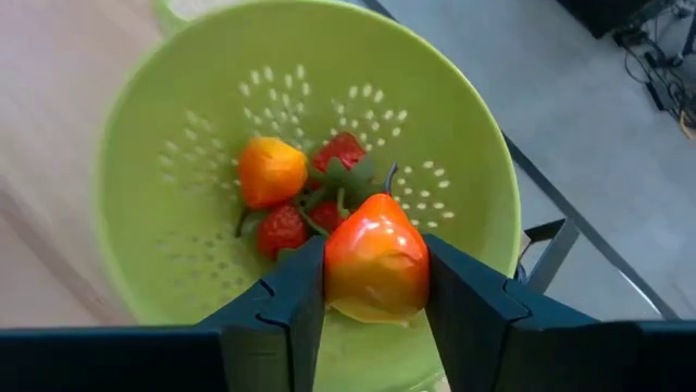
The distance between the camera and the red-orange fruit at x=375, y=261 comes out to 8.9 cm.
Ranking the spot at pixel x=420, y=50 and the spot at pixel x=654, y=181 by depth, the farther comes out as the spot at pixel x=654, y=181.
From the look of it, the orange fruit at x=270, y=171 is 15.3 cm from the camera.
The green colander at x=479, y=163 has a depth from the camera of 15.8 cm.
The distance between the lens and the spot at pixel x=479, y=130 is 15.6 cm.
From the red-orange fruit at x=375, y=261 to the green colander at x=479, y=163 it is 9.2 cm.
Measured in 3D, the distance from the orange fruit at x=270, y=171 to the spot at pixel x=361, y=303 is 8.2 cm.
